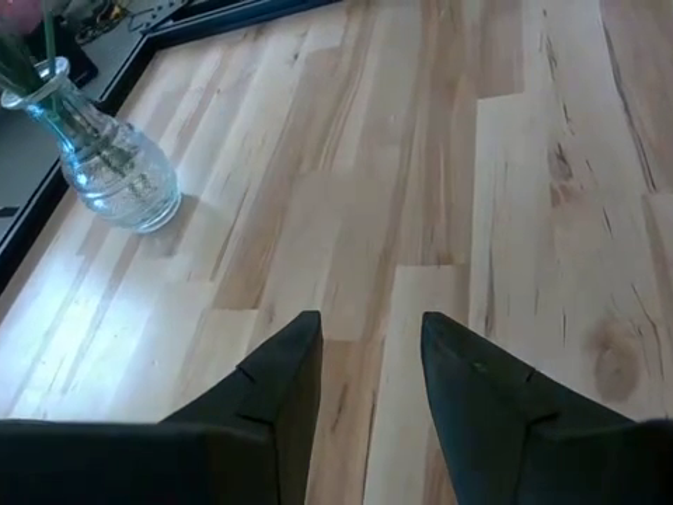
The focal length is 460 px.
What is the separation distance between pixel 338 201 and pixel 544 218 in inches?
5.31

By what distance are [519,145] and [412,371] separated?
0.164m

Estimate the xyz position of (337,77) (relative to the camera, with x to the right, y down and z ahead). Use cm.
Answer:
(0.0, -15.8, 41.1)

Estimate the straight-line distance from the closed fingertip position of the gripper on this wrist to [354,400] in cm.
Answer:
14.0

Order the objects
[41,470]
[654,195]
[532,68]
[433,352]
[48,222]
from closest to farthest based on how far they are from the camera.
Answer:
[41,470]
[433,352]
[654,195]
[532,68]
[48,222]

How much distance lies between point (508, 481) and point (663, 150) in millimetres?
266

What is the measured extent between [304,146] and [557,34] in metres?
0.211

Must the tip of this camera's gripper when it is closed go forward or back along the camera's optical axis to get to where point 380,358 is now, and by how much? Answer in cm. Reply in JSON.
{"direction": "forward", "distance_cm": 13.6}

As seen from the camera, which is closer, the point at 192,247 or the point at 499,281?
the point at 499,281

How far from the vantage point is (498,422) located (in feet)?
0.224

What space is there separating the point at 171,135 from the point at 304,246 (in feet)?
0.770

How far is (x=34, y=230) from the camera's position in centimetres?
43.9

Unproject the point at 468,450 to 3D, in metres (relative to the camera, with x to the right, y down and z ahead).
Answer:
(0.023, 0.035, 0.079)

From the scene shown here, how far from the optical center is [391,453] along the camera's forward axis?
0.216 meters

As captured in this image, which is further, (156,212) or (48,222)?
(48,222)

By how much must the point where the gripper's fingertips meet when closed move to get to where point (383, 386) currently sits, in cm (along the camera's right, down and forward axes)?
(1.5, 5.0, 12.6)

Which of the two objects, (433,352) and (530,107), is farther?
(530,107)

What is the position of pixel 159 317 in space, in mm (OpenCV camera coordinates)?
(-125, 46, 320)

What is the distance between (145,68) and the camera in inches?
22.72

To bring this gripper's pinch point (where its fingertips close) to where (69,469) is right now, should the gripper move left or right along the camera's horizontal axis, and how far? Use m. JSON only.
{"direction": "left", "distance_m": 0.031}

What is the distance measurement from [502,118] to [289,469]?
30.5 cm

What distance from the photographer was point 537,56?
0.337m

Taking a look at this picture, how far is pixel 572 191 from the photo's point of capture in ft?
0.861

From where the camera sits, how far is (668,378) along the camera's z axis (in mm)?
194

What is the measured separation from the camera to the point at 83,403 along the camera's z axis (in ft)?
0.981

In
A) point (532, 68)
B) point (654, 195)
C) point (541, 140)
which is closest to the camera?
point (654, 195)

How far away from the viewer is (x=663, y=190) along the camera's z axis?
0.244 metres
